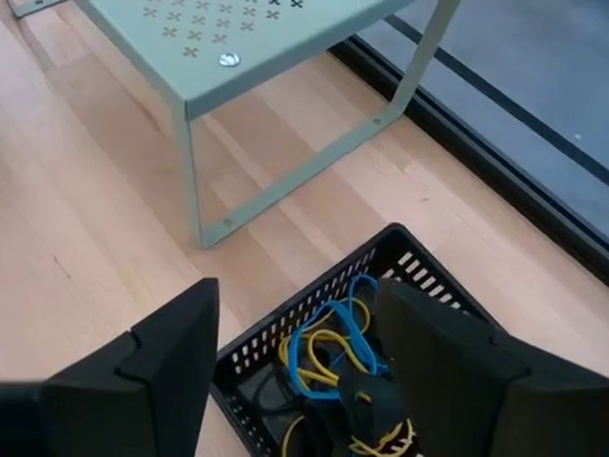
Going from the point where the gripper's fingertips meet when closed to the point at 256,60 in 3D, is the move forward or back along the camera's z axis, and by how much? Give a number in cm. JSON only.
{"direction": "forward", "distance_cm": 7.3}

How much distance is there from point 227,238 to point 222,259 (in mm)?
18

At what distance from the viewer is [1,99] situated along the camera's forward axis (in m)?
0.33

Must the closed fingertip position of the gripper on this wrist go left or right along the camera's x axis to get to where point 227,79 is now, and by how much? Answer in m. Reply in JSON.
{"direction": "left", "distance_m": 0.033}

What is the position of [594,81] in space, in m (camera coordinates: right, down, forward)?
(1.071, -0.546, 1.634)

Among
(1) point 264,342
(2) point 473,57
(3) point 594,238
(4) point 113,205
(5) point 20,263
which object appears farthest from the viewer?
(2) point 473,57

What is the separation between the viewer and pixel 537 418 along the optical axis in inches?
2.25

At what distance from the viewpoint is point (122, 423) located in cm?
4.7

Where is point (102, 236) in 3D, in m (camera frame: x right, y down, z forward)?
(-0.149, 0.006, 0.289)

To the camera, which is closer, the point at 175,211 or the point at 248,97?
the point at 175,211

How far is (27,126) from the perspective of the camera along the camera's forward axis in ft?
1.05

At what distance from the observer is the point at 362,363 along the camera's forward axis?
26.3 cm

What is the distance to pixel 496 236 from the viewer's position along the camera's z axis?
35.1 centimetres

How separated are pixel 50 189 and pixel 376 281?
25.2 centimetres

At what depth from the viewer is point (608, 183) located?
1.40 meters

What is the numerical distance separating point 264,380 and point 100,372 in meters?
0.22

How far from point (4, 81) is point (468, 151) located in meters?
0.41

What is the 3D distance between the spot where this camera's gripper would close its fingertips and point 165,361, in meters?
0.05

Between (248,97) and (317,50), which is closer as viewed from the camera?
(317,50)

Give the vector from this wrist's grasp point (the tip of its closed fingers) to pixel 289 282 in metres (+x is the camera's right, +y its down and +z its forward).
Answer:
(-0.011, 0.021, 0.190)

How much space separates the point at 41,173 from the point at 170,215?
0.11m

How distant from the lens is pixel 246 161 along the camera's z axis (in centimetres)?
34.2

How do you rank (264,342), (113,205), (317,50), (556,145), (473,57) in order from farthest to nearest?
(473,57)
(556,145)
(113,205)
(264,342)
(317,50)

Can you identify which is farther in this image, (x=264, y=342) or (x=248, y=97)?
(x=248, y=97)

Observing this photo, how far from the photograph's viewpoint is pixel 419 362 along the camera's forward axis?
86 millimetres

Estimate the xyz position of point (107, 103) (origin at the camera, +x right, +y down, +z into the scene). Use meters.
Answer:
(-0.173, -0.109, 0.344)

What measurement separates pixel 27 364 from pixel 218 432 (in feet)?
0.42
